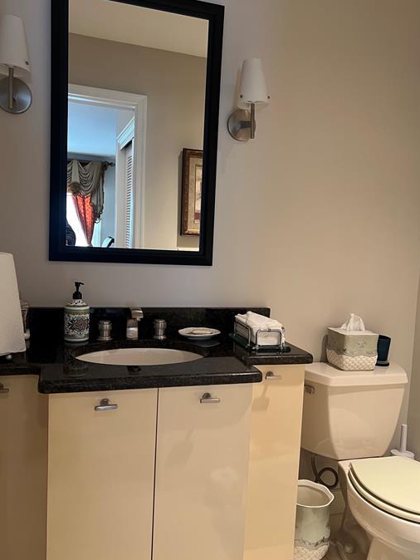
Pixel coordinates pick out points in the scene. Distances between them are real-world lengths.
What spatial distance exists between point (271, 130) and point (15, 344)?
1.29m

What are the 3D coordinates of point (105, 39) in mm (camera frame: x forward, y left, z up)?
(1668, 379, 873)

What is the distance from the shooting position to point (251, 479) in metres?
1.57

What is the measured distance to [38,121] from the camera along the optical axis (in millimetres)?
1626

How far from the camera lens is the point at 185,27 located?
1761 mm

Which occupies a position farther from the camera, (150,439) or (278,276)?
(278,276)

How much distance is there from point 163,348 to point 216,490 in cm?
53

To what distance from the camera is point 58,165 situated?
5.39ft

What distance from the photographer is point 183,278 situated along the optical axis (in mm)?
1844

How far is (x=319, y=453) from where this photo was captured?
6.04 feet

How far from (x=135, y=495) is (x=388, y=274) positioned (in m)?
1.50

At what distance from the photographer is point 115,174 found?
1.70 metres

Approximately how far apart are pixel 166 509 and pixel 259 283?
0.96 meters

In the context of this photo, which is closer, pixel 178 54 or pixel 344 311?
pixel 178 54

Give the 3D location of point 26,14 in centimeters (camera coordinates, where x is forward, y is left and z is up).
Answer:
(159, 63, 92)

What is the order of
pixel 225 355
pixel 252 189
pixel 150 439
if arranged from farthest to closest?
pixel 252 189 > pixel 225 355 > pixel 150 439

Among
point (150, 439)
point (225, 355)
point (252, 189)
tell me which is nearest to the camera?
point (150, 439)

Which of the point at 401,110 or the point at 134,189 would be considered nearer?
the point at 134,189

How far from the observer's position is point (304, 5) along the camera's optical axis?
190 cm

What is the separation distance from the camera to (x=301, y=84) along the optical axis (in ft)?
6.33

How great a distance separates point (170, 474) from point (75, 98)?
1313 millimetres

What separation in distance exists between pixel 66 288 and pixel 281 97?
3.83 feet

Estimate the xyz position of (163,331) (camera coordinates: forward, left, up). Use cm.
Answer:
(174, 18, -20)
